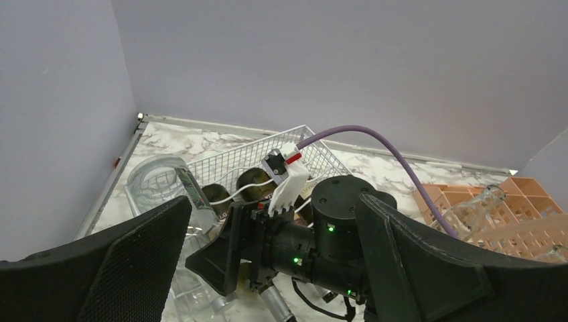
Question: Estimate depth: point (539, 159). Report lengths in centimeters. Just the number.
Answer: 88.9

Question: camera to the bottle at pixel (165, 184) distance pls
Report lengths in centimeters. Just the number.
Answer: 43.4

Question: Please report the distance between the lens and point (236, 86). Report lengths in centimeters. Just the number.
Answer: 72.9

Question: What's the distance from my viewpoint to point (187, 150) (centimeters)? Just the number.
Answer: 71.7

Question: Give me the range from the camera to point (386, 177). Report lengths in centimeters. Just the number.
Answer: 79.4

